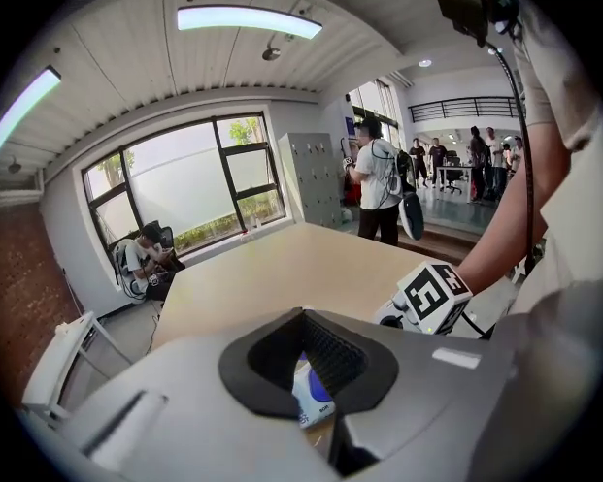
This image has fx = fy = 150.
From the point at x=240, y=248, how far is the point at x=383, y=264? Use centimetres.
82.1 centimetres
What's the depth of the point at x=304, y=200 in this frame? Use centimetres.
252.3 centimetres
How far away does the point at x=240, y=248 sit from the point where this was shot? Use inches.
36.2 inches
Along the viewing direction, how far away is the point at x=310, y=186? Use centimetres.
251.5 centimetres
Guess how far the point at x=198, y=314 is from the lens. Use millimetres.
439 millimetres
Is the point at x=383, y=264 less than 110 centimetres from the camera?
yes
